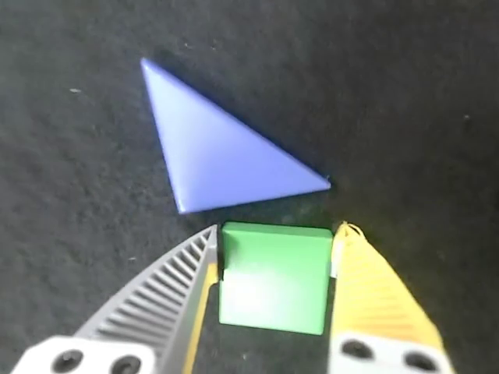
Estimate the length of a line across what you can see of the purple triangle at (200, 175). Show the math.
Physical size ~ 3.4 cm
Opposite edges: (178, 209), (238, 120)
Size in the image = sqrt((238 - 178)**2 + (209 - 120)**2) = 107 px
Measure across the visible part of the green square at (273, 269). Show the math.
Physical size ~ 3.4 cm
Opposite edges: (269, 328), (277, 225)
Size in the image = sqrt((277 - 269)**2 + (328 - 225)**2) = 103 px
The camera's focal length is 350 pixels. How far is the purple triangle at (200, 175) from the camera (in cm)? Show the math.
Distance = focal length * physical size / size in the image = 350 * 3.4 / 107 = 11.1 cm
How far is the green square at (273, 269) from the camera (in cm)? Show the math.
Distance = focal length * physical size / size in the image = 350 * 3.4 / 103 = 11.6 cm
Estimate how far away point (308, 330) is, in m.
0.114
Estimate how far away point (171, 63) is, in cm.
10.2
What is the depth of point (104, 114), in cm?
10.9
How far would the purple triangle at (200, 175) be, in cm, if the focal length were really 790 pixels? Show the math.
Distance = focal length * physical size / size in the image = 790 * 3.4 / 107 = 25.1 cm
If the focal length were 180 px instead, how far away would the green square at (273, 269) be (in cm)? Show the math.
Distance = focal length * physical size / size in the image = 180 * 3.4 / 103 = 5.9 cm
